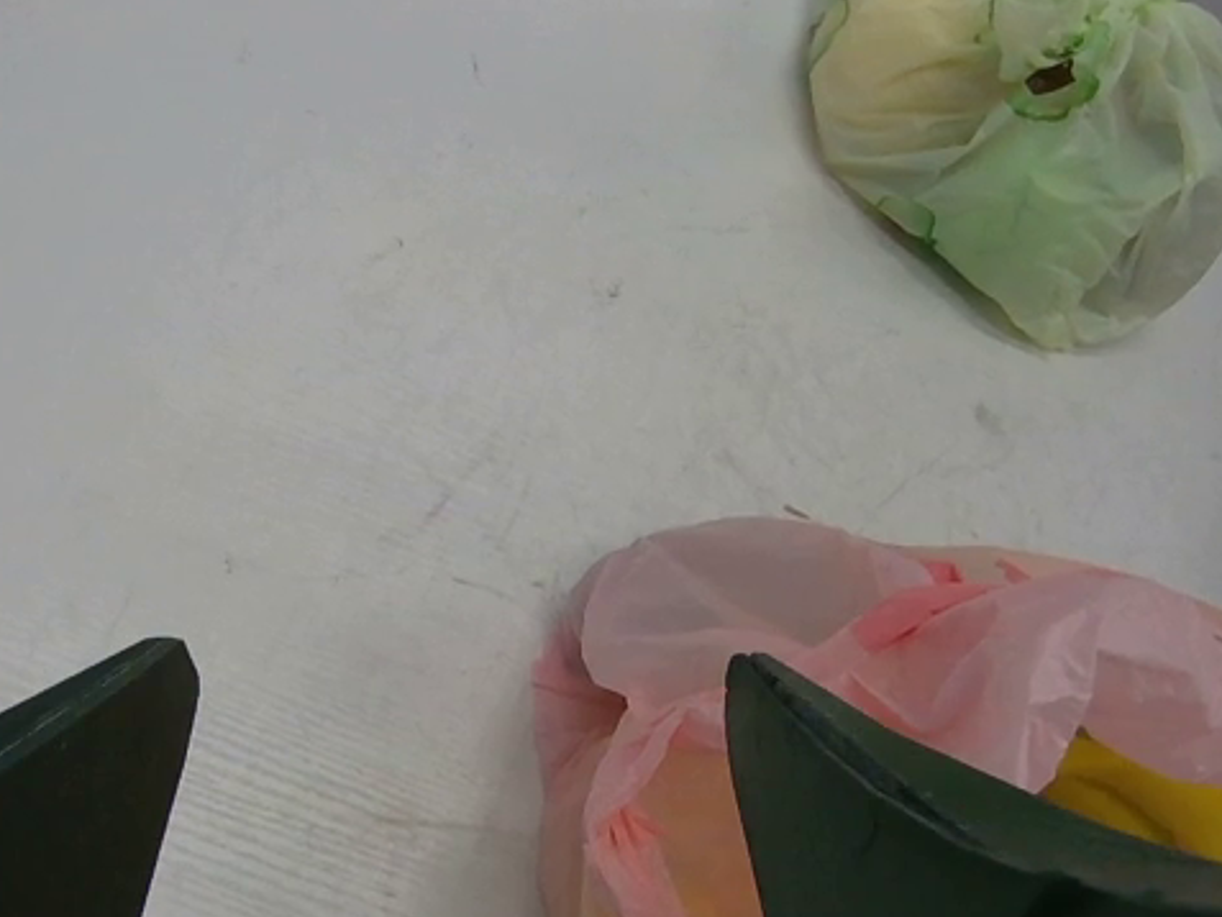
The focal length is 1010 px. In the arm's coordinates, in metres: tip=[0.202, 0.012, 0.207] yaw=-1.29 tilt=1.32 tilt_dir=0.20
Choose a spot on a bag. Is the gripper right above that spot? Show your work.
Bag: pixel (1020, 93)
Spot straight below the gripper: (308, 846)
Error right in the picture ~ 0.278 m
Error up in the picture ~ 0.327 m
Picture right, in the arm's axes = (cos(yaw), sin(yaw)) = (cos(-1.29), sin(-1.29)) = (0.277, -0.961)
Picture up, in the arm's axes = (-sin(yaw), cos(yaw)) = (0.961, 0.277)
Move = error right * picture right + error up * picture up = 0.278 * (0.277, -0.961) + 0.327 * (0.961, 0.277) = (0.391, -0.177) m
New position = tip + move = (0.202, 0.012) + (0.391, -0.177) = (0.593, -0.165) m
Length of the move = sqrt(0.391**2 + (-0.177)**2) = 0.429 m
Lined up (within 0.02 m)? 0.429 >= 0.02, so no
